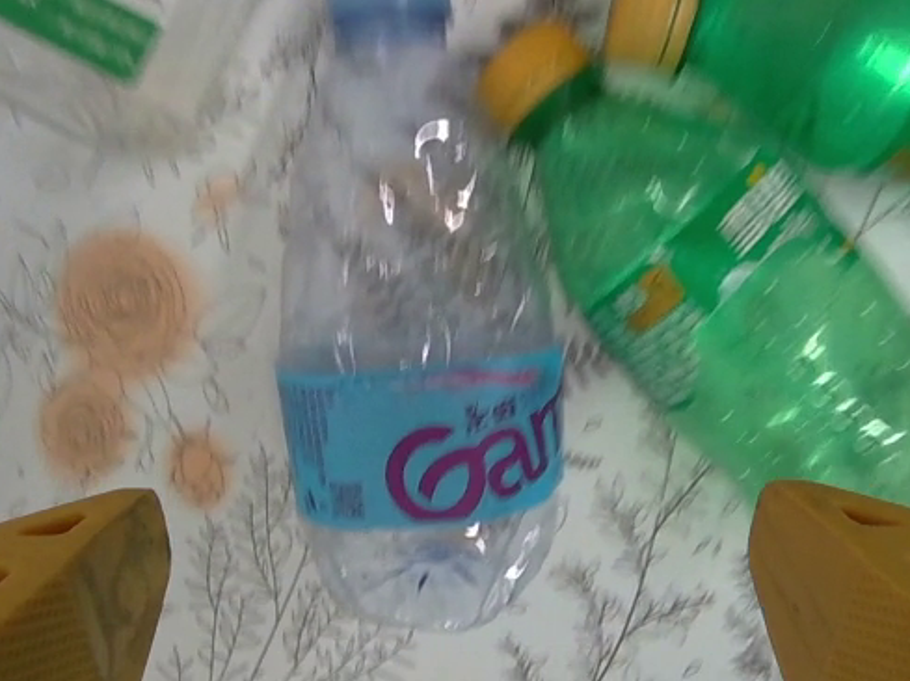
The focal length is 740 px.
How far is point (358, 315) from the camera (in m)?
0.176
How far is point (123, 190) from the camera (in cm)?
22.1
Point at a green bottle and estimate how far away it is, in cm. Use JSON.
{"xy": [698, 257], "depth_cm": 15.4}
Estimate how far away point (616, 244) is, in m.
0.164
